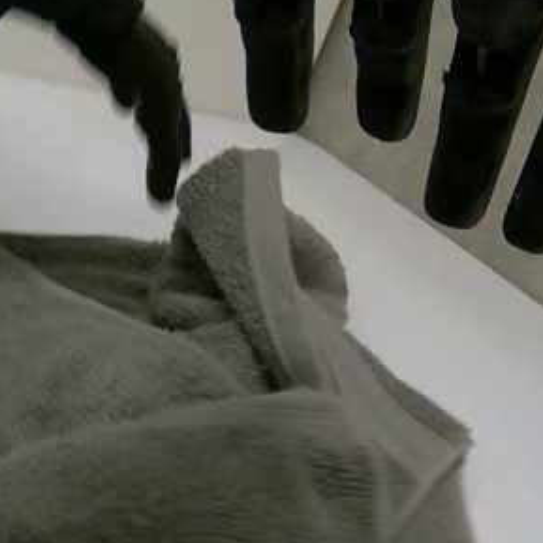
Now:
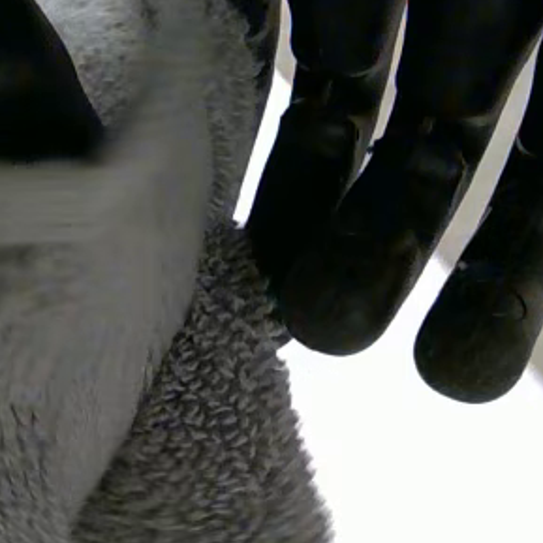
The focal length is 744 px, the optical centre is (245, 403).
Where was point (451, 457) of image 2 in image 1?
out of view
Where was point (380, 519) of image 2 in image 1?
out of view
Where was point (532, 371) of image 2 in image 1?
out of view
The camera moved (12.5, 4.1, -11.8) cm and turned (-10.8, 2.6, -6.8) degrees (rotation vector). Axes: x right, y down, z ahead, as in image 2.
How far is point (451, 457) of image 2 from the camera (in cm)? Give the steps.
In image 1: out of view, so can't triangulate
Depth by eye ≈ 56.6 cm
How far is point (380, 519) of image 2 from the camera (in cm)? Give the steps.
In image 1: out of view, so can't triangulate
Depth by eye ≈ 48.8 cm
